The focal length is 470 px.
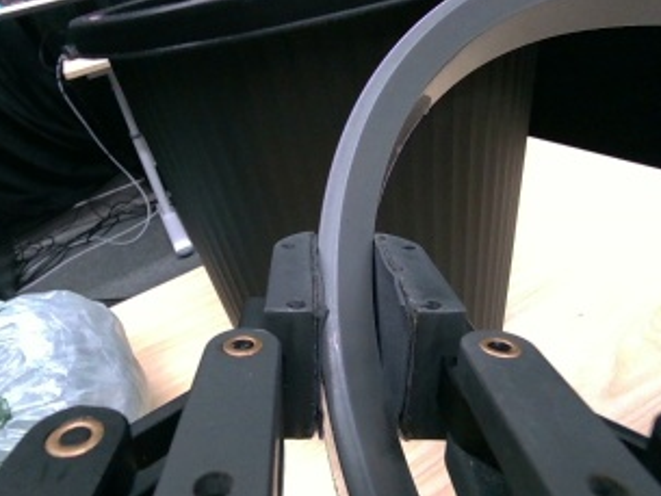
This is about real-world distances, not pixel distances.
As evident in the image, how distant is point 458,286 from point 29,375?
0.783ft

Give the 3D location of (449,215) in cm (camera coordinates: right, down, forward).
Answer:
(5.5, -1.5, 22.1)

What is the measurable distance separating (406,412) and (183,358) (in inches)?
14.14

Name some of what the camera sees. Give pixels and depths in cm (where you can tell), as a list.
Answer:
- ring (356,260)
- bucket (280,154): 19.0 cm

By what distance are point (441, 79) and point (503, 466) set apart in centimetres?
9.0

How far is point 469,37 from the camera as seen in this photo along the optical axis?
0.121m

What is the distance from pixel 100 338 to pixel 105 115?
186.7 cm

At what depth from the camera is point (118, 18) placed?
0.548ft

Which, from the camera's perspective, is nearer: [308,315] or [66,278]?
[308,315]

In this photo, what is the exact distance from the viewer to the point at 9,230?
1.932 m

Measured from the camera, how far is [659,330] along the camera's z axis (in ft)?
1.142

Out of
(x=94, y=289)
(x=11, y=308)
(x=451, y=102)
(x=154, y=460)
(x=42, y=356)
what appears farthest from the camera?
(x=94, y=289)

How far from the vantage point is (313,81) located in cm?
17.1

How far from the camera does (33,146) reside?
6.116 ft

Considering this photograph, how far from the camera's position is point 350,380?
8.4 cm

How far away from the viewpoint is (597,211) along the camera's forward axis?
0.481 metres

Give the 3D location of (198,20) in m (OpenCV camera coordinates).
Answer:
(-0.045, -0.077, 0.156)

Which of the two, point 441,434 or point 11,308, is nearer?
point 441,434
